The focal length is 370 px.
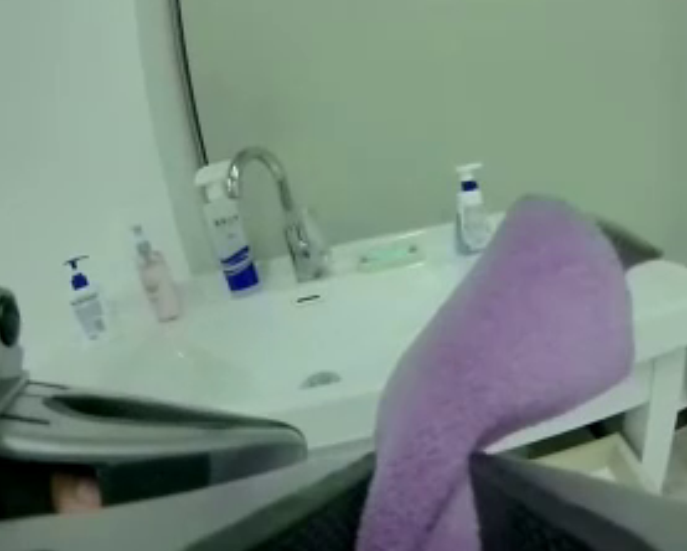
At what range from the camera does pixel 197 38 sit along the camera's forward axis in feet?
2.710

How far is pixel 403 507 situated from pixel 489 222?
677 millimetres

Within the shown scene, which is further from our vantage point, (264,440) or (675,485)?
(675,485)

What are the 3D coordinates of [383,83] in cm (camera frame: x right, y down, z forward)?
(8.1, -46.1, 83.7)

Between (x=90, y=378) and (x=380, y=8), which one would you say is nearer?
(x=90, y=378)

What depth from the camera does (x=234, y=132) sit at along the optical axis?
35.06 inches

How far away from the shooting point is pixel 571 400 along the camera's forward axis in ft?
0.286

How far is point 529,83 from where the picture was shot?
810mm

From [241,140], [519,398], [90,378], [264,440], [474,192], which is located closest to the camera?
[519,398]

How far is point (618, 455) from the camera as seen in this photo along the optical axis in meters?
0.371

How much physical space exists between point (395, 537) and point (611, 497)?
5.0 cm

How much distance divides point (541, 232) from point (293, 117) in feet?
2.874

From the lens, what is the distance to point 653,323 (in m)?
0.267

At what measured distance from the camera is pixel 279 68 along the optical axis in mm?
840

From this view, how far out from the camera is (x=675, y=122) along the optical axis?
797mm

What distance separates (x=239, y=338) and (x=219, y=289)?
16.6 cm

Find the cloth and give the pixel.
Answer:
(487,371)

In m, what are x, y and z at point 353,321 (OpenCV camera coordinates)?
(0.016, 0.079, 0.642)
